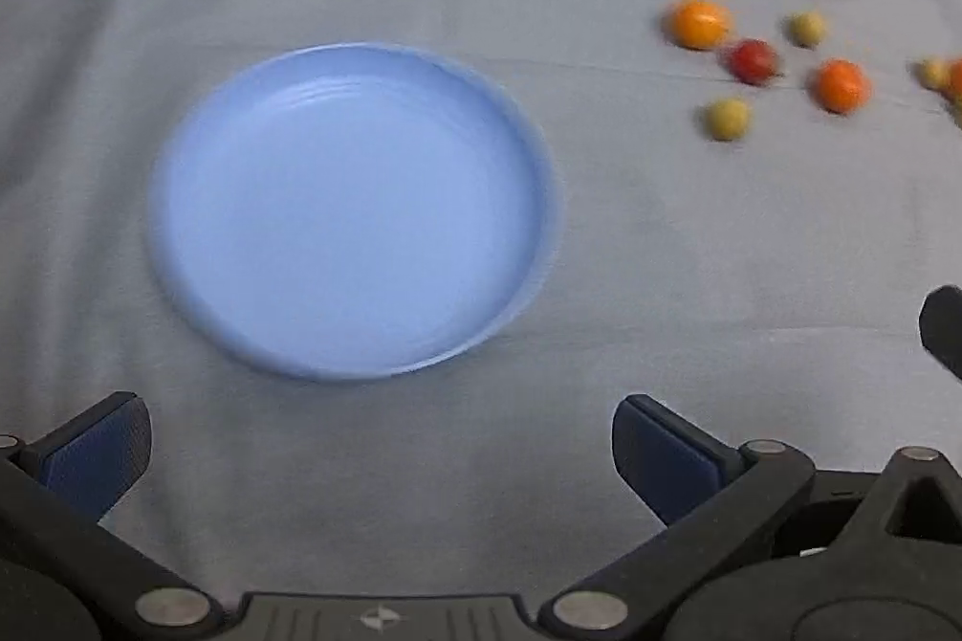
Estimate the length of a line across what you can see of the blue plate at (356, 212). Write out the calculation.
Physical size: about 19.6 cm
Opposite edges: (149, 211), (557, 211)
Size in the image = 557 - 149 = 408 px
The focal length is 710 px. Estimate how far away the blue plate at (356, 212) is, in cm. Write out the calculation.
Distance from the camera = focal length * physical size / size in the image = 710 * 19.6 / 408 = 34.1 cm
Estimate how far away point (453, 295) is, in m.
0.328
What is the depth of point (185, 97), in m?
0.394
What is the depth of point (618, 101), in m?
0.402
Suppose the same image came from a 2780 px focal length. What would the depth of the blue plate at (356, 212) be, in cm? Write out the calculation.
Distance from the camera = focal length * physical size / size in the image = 2780 * 19.6 / 408 = 133.5 cm
